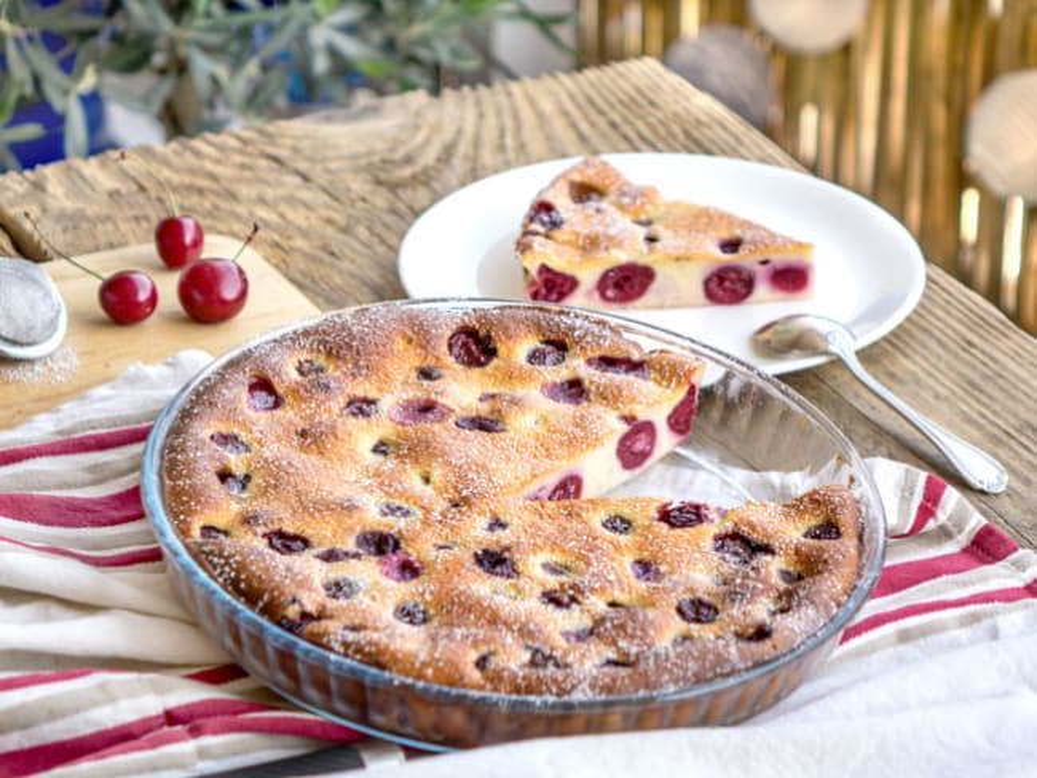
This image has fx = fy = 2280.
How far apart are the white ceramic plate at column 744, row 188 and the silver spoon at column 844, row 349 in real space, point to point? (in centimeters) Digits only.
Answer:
19.6
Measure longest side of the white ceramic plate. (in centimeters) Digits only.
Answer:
25.2
